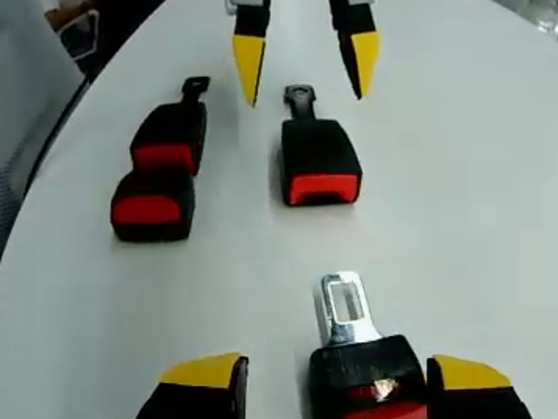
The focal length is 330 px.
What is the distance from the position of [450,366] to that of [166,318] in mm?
144

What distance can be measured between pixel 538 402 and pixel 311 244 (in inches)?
6.95

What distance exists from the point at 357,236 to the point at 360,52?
12.5 cm

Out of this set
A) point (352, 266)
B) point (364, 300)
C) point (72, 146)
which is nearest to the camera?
point (364, 300)

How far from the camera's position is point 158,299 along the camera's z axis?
178mm

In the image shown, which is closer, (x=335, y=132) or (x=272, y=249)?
(x=272, y=249)

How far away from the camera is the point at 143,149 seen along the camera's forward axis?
214mm

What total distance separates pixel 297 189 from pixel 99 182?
6.27 inches

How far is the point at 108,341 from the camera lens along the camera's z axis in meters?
0.159

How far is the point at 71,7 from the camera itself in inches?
45.20

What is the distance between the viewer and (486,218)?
0.707 feet

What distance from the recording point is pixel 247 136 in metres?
0.270

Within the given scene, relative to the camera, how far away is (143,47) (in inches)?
16.16

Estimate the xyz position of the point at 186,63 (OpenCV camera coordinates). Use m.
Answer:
(-0.117, -0.175, 0.367)

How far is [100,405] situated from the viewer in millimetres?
135

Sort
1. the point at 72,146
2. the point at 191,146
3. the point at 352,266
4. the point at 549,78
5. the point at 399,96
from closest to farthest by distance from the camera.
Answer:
the point at 352,266
the point at 191,146
the point at 72,146
the point at 399,96
the point at 549,78

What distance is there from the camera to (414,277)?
18.7 cm

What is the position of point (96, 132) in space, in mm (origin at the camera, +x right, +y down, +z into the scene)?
(-179, -71, 279)

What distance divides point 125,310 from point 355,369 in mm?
129

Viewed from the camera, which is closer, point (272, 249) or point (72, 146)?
point (272, 249)

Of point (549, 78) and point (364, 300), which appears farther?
point (549, 78)

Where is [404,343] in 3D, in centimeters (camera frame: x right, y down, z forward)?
(5.6, 6.2, 13.6)

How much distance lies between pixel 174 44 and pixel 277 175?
0.308m
